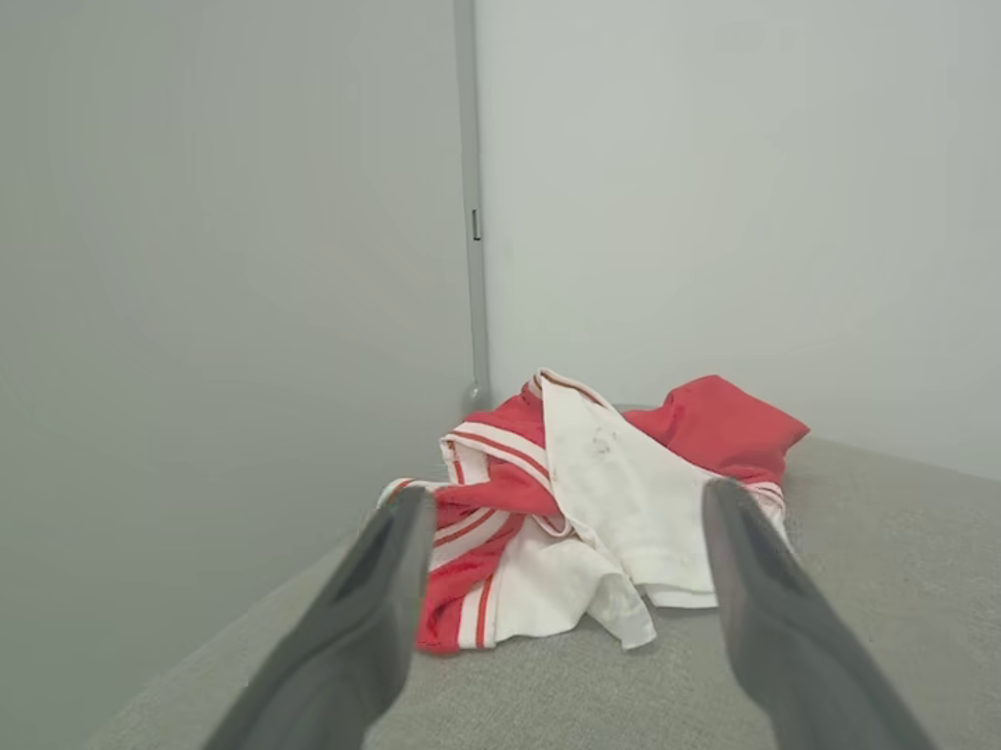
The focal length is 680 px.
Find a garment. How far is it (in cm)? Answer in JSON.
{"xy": [569, 498], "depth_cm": 34.5}
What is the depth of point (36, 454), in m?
0.487
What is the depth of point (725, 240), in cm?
71.7
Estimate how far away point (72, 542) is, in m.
0.522
